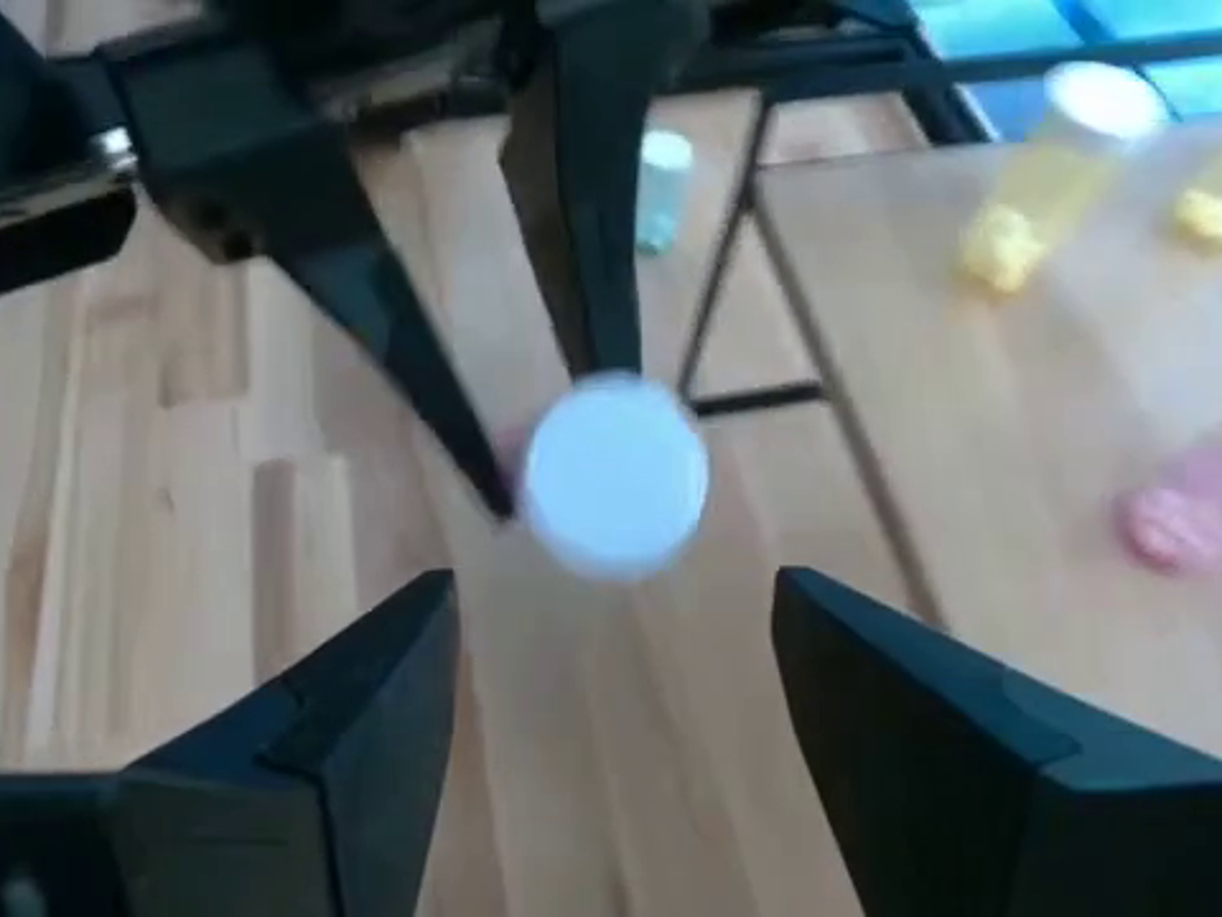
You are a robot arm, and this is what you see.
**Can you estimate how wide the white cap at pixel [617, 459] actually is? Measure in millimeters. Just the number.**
25

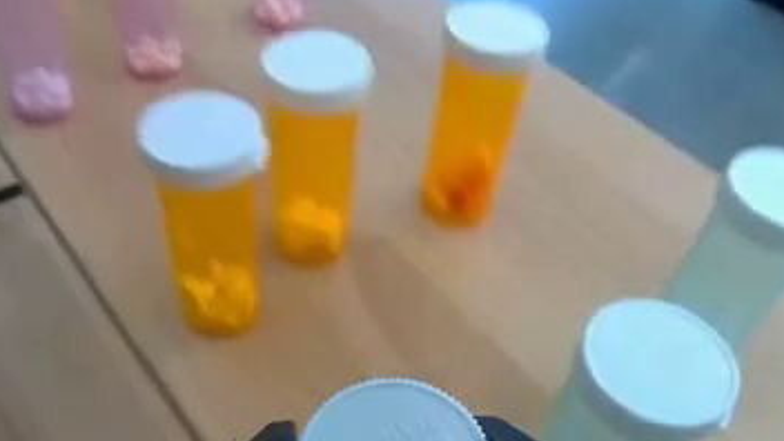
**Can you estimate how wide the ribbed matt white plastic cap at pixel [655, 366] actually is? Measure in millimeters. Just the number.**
26

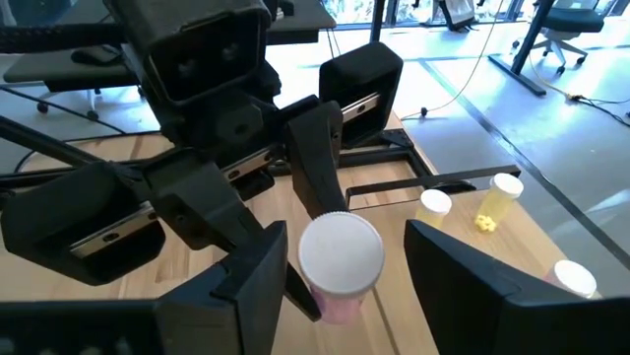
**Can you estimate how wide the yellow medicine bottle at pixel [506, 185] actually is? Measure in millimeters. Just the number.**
23

